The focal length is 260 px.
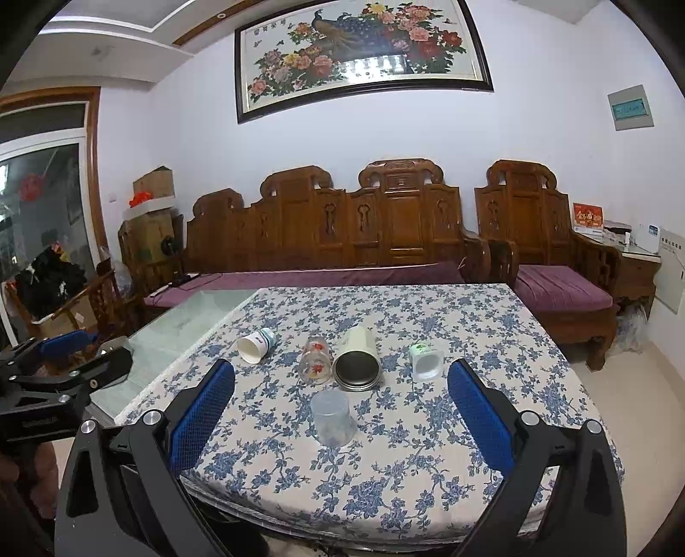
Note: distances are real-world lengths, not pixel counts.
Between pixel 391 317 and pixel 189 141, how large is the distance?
2.244 m

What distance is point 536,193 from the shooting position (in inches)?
48.86

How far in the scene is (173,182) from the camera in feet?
6.329

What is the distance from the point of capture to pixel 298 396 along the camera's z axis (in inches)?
18.62

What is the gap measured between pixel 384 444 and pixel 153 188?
2449 millimetres

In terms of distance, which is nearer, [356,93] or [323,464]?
[323,464]

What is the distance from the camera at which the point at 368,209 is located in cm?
157.2

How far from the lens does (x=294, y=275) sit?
1.625m

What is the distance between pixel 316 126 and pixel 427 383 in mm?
1673

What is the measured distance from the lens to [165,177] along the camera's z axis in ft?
6.025

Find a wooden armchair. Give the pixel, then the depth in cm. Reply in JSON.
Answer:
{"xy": [552, 257], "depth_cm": 125.5}

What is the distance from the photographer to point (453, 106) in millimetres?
1253

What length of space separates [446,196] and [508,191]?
0.415 m

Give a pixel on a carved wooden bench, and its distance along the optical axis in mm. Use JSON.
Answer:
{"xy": [343, 240], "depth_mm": 1645}

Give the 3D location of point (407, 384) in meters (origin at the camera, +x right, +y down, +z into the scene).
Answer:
(0.129, 0.185, 0.478)

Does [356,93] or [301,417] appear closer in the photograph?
[301,417]

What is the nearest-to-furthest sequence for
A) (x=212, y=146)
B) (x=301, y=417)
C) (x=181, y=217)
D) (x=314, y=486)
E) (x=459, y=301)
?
(x=314, y=486)
(x=301, y=417)
(x=459, y=301)
(x=212, y=146)
(x=181, y=217)

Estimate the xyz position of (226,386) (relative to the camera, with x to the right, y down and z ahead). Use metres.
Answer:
(-0.050, 0.042, 0.102)

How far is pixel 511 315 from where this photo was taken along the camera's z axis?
0.643m
